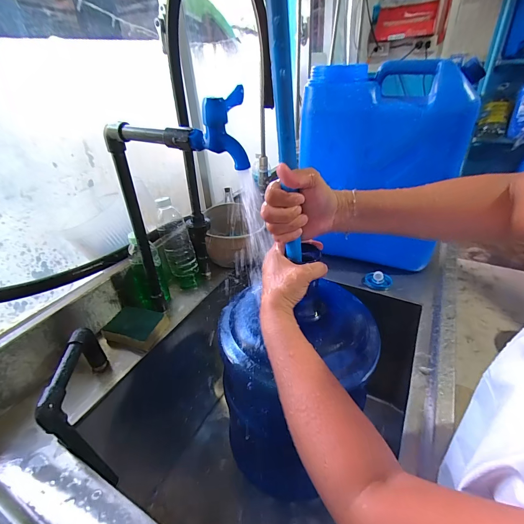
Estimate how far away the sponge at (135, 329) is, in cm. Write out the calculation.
Endpoints: (107, 323), (164, 334)
True size: about 11.2 cm
Apparent size = sqrt((164 - 107)^2 + (334 - 323)^2) = 58 px
Focal length: about 300 px
Depth = focal length * true size / apparent size = 300 * 11.2 / 58 = 57.9 cm
